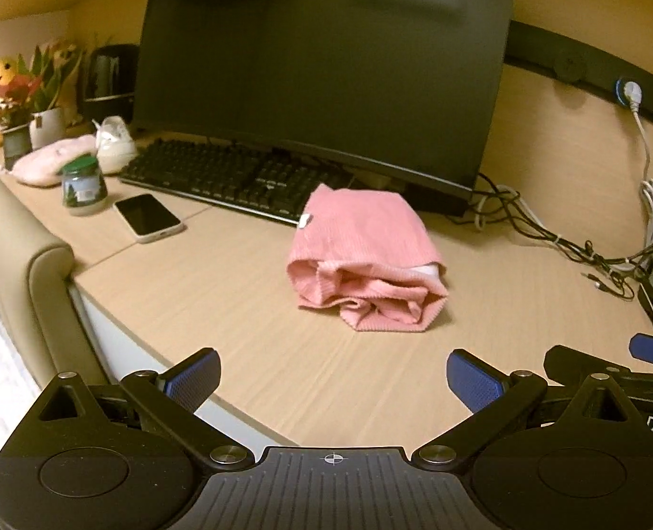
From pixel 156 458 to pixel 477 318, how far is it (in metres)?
0.391

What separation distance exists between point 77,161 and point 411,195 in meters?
0.604

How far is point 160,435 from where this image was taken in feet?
0.236

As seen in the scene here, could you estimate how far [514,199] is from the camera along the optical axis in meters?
0.554

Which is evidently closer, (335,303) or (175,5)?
(335,303)

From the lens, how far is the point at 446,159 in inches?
17.64

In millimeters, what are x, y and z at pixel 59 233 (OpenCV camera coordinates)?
(-414, -49, 435)

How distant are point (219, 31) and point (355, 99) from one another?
11.58 inches

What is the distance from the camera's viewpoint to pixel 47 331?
334mm

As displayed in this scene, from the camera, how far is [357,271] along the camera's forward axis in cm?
34.9

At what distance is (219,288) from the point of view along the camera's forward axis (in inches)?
15.13

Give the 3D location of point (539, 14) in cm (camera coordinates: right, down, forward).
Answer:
(37.1, -44.2, 42.1)

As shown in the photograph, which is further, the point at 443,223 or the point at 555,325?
the point at 443,223

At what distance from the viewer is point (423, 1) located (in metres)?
0.372

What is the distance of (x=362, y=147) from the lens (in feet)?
1.623

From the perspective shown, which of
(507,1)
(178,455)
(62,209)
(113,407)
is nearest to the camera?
(178,455)

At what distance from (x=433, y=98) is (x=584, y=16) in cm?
37.8

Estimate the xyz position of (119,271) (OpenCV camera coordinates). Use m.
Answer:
(-0.254, 0.008, 0.383)

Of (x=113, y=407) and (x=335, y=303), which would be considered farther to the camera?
(x=335, y=303)

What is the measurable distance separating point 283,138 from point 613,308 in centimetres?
60.5

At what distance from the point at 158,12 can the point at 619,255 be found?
3.507 feet

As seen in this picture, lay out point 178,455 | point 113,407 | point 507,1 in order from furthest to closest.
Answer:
point 507,1 → point 113,407 → point 178,455

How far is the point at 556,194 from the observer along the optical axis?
0.557m
